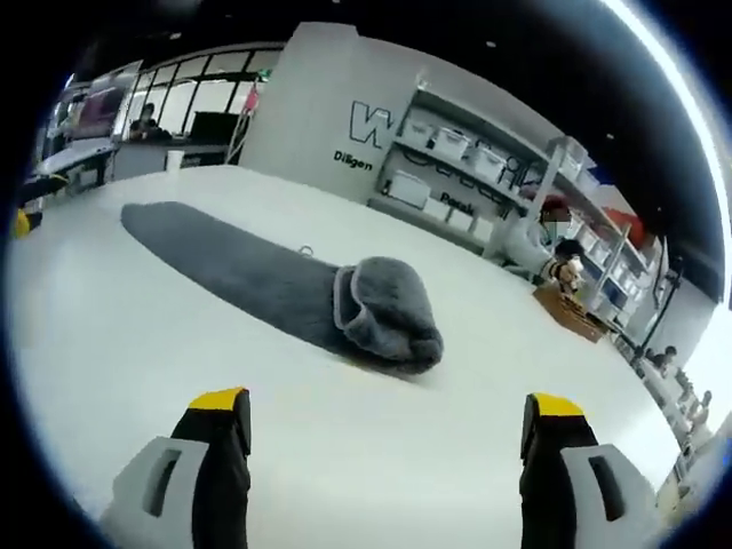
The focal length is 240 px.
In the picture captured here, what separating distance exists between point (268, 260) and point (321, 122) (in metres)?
2.660

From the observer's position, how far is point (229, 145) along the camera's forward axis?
209.3 centimetres

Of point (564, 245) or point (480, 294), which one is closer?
point (480, 294)

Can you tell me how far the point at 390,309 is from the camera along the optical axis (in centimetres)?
27.5

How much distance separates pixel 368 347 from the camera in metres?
0.237

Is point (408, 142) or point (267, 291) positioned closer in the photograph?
point (267, 291)

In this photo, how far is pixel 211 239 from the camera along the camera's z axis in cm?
31.3

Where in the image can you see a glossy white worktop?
(103, 343)

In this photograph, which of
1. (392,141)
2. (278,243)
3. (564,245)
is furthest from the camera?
(392,141)

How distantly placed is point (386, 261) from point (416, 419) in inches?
8.89

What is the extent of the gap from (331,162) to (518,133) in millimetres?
2273

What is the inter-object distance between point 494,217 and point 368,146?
1.670 metres

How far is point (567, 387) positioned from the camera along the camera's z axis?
0.351m

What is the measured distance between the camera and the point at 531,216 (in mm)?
1915

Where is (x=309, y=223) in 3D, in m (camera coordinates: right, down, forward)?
(-0.172, -0.154, 0.573)

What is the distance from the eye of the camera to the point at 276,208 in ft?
1.908

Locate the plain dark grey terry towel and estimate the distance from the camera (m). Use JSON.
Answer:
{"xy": [286, 286], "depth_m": 0.295}

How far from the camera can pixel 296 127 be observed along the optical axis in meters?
2.239

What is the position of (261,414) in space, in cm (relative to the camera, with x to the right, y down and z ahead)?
(-9.1, 10.0, 15.2)
